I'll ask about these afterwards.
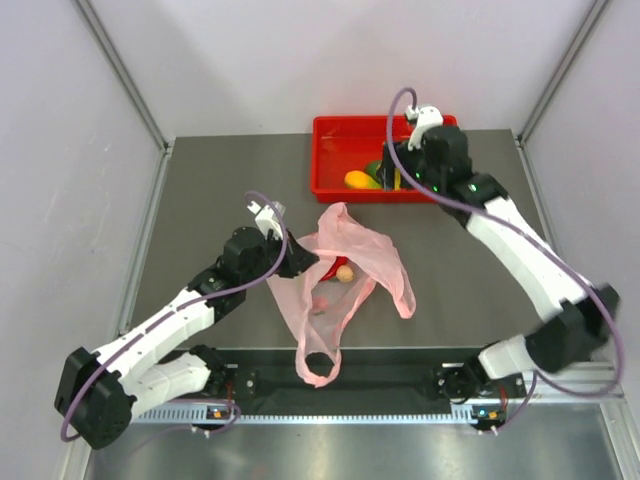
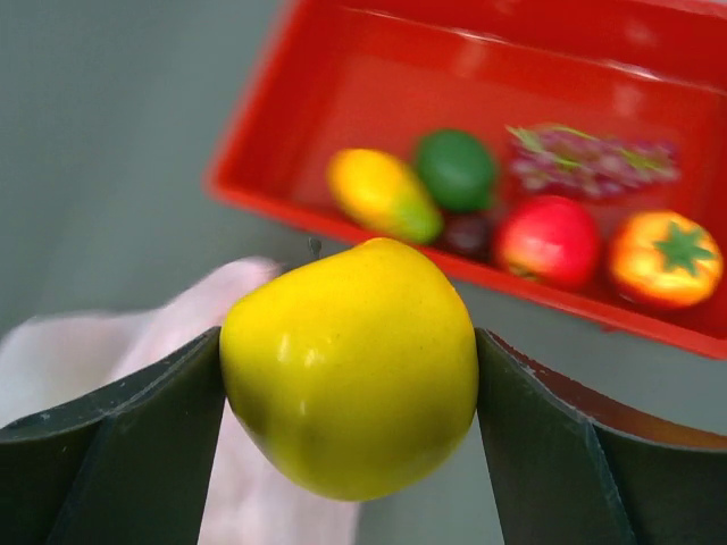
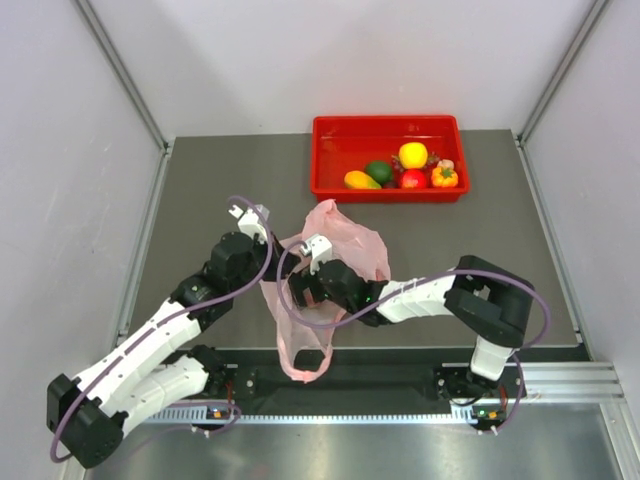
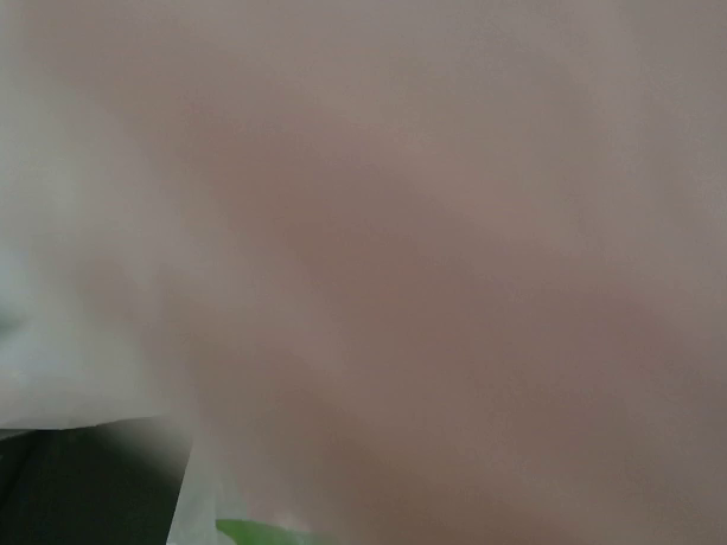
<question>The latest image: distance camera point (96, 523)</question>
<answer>Roughly 3.3 inches from the viewpoint.</answer>
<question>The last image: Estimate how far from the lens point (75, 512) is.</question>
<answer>That's 3.1 inches.</answer>
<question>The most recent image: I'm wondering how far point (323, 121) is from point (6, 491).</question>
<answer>About 6.6 inches.</answer>
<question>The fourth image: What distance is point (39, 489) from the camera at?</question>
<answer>Close to 2.7 inches.</answer>
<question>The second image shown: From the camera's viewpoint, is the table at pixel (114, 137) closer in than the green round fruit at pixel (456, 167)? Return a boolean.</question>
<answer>False</answer>
